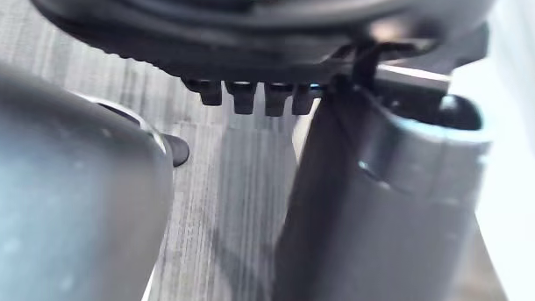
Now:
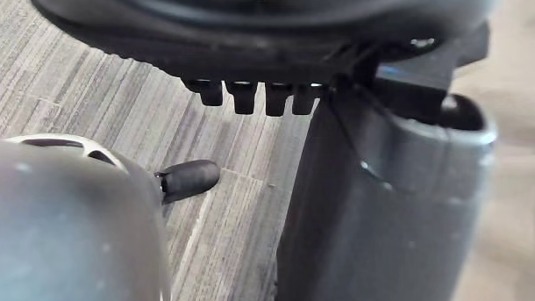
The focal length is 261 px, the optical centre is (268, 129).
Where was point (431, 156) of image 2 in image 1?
moved
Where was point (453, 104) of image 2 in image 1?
on the gripper
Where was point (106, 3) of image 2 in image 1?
on the gripper
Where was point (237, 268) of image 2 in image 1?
[217, 204]
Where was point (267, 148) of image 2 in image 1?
hidden
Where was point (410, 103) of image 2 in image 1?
on the gripper
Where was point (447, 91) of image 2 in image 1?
on the gripper
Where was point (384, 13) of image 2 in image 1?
on the gripper
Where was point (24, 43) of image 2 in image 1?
out of view
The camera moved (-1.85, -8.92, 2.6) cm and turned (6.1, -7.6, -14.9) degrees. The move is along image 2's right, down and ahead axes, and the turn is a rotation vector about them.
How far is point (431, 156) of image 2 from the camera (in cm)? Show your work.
In image 1: it moved, so can't triangulate
Depth ~ 4.5 cm
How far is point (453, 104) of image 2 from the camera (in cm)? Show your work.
In image 1: it moves with the camera, so can't triangulate
Depth ~ 5.0 cm
